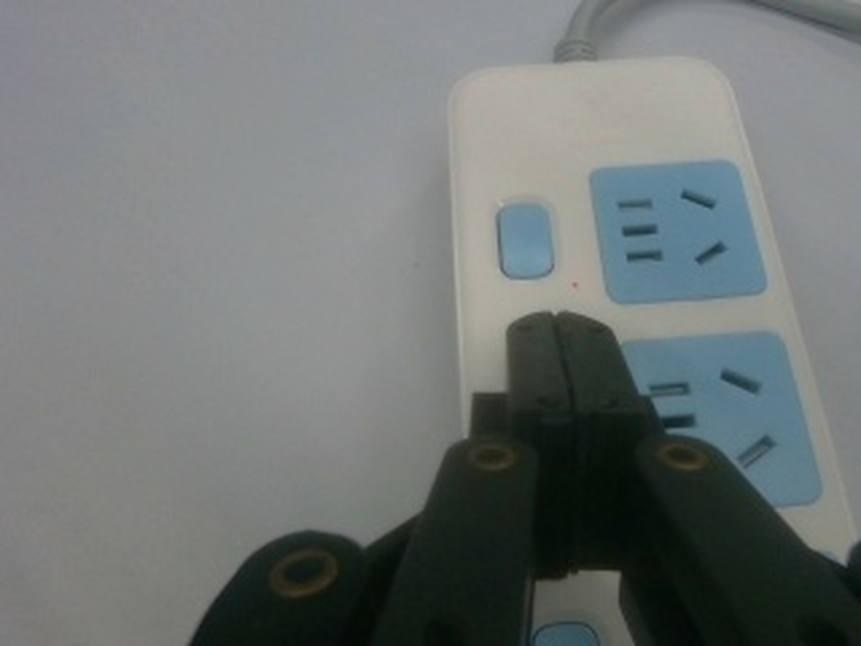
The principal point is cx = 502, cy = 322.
Q: In the camera's frame, with x right, y down, z forward, what is the (x, y, z) position of the power strip in cm?
A: (2.4, -2.2, 12.9)
Q: What are the camera-frame x, y, z coordinates of the blue switch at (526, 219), in cm? The axes are x right, y down, z forward.
A: (0.5, -2.3, 13.0)
